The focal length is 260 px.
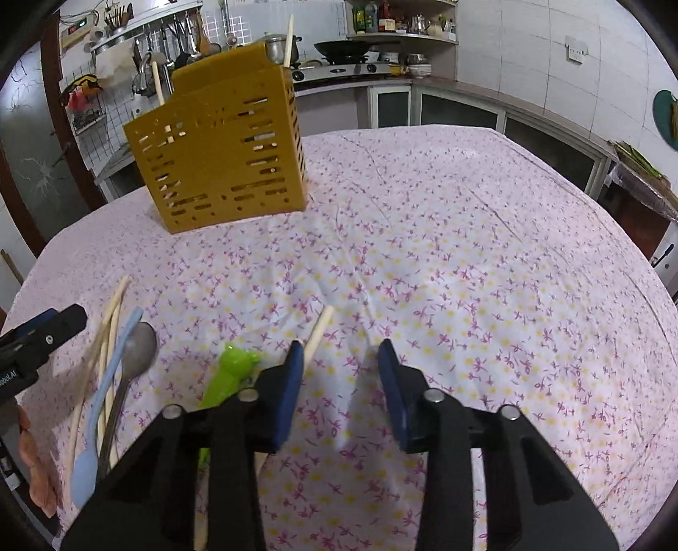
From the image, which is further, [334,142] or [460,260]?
[334,142]

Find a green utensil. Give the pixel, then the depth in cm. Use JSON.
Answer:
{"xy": [231, 373], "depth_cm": 12.0}

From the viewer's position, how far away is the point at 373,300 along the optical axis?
154mm

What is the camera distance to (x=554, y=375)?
104 millimetres

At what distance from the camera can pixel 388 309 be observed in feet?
0.485

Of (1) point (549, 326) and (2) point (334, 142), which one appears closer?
(1) point (549, 326)

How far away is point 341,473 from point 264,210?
0.209 metres

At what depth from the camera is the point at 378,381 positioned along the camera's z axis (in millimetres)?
120

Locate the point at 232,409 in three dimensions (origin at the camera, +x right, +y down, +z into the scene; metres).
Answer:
(-0.033, 0.040, 0.068)

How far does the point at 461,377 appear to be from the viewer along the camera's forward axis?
115mm

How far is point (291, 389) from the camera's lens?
90 millimetres

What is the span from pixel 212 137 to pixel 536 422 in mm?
286

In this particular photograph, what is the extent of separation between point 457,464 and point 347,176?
26.2cm

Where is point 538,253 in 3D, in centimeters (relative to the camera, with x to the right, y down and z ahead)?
(16.0, -2.0, 16.5)

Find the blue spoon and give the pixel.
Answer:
[85, 474]

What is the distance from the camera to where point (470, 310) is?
140 millimetres

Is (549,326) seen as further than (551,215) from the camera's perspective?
No

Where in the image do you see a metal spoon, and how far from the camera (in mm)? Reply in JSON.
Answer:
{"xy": [138, 352], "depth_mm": 129}

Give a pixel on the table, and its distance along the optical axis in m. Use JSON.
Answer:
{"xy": [466, 254], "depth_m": 0.171}

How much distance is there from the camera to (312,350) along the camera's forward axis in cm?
13.5

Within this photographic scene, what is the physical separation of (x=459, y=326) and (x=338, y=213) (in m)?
0.133
